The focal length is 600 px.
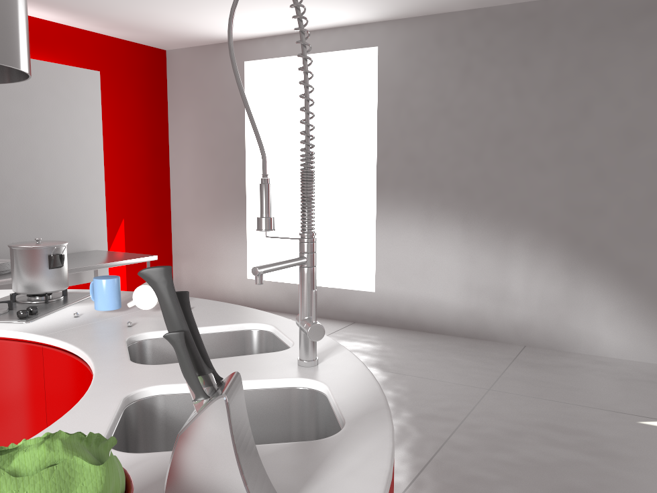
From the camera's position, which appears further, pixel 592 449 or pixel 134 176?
pixel 134 176

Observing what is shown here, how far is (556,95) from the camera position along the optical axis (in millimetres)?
4363

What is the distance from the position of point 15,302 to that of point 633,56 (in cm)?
406

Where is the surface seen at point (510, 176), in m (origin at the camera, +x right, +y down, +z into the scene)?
(1.40, -0.54, 4.58)

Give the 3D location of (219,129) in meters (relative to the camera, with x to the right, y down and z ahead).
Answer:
(-1.08, -1.17, 5.92)

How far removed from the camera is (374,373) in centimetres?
400

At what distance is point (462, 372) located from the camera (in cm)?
402

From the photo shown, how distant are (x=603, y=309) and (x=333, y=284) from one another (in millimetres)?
2359

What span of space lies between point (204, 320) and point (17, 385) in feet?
1.81

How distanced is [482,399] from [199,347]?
3.07 m

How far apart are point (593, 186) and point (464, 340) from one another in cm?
154

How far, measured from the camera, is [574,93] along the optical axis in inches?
169

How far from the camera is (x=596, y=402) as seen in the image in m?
3.49

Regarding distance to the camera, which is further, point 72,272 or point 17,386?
point 72,272

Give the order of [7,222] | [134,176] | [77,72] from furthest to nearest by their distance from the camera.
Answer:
[134,176], [77,72], [7,222]

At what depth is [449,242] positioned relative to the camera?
16.0 ft

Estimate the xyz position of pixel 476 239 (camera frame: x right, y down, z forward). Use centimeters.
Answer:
(119, -6, 476)

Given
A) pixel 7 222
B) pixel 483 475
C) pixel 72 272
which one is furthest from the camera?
pixel 7 222

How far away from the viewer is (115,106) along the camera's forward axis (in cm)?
564

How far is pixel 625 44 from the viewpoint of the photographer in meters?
4.11

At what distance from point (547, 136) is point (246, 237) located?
2943 millimetres

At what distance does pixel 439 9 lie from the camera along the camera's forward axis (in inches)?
182

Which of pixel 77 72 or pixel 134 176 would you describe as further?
pixel 134 176
